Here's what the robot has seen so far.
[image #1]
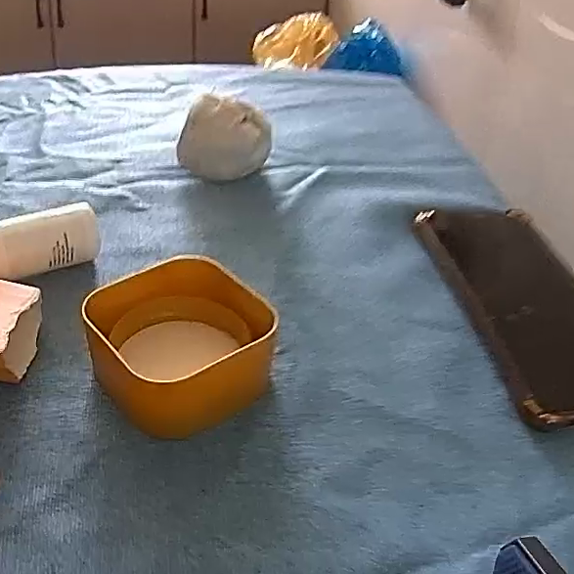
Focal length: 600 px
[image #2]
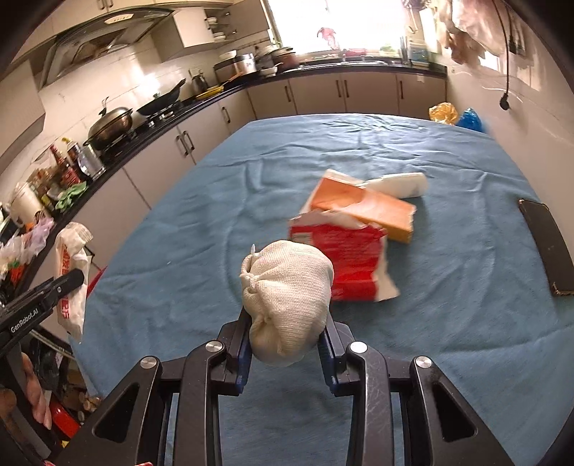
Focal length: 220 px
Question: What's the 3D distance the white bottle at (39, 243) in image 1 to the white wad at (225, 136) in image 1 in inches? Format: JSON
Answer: {"answer_in": 5.4}

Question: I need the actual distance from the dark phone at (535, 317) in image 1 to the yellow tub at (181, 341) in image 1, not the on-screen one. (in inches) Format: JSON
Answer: {"answer_in": 6.9}

